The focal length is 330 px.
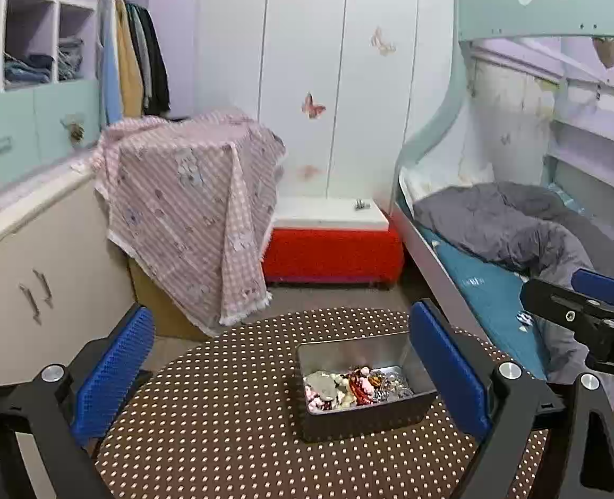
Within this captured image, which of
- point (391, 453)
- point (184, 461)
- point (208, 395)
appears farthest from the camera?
point (208, 395)

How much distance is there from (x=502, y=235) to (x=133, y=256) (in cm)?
141.1

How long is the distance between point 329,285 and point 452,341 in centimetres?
164.2

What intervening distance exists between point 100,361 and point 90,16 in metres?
1.286

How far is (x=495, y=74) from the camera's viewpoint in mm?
1471

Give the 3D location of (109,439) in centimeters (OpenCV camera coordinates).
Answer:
(-20.2, 21.2, 26.1)

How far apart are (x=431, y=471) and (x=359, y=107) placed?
161.4 cm

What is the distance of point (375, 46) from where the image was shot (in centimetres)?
140.3

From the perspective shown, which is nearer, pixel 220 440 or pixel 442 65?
pixel 220 440

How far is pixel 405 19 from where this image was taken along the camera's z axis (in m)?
1.330

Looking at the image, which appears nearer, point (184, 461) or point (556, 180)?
point (184, 461)

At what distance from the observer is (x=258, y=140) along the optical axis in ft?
4.142

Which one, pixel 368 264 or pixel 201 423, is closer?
pixel 201 423

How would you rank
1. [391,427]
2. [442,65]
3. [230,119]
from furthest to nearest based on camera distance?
[442,65] > [230,119] > [391,427]

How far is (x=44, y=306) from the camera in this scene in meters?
0.626

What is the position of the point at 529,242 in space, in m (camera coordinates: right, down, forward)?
(0.846, -0.003, 1.041)

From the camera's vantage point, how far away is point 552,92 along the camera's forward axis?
1.511 m

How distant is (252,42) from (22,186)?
48.68 inches

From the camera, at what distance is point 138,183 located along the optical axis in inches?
37.23

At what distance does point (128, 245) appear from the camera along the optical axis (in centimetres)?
102.5

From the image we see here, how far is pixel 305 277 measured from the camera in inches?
63.76

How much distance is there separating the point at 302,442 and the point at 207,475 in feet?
0.343

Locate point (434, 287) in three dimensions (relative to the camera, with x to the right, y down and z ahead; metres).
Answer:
(0.524, 0.163, 1.281)
